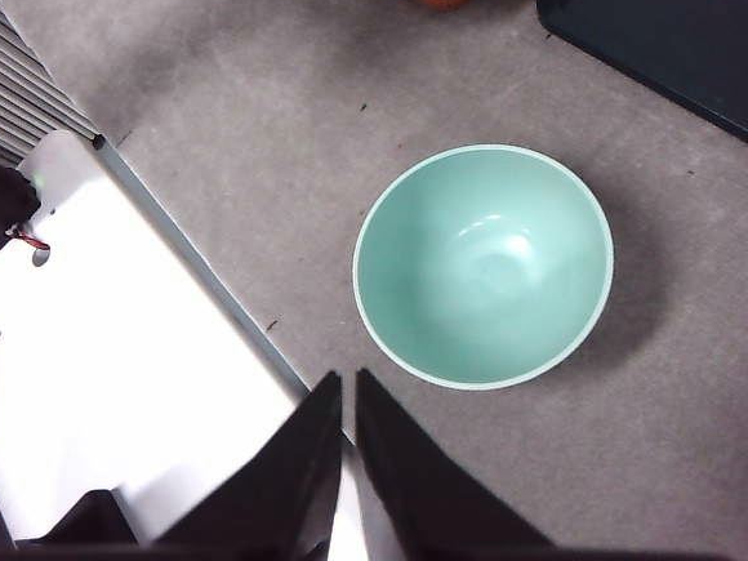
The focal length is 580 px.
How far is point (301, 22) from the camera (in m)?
0.441
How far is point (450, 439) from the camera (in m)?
0.307
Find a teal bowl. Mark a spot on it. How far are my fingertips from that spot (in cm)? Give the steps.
Where the fingertips would meet: pixel (350, 389), depth ≈ 12.3 cm
Teal bowl: pixel (482, 261), depth ≈ 32.7 cm
Ahead = object depth − fingertip depth = 32.7 − 12.3 = 20.4 cm
Right of the fingertips ≈ 7.6 cm
Down from the fingertips ≈ -2.3 cm
Straight-line distance = √(ahead² + right² + down²) = √(20.4² + 7.6² + (-2.3)²) = 21.9 cm
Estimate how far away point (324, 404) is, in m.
0.104
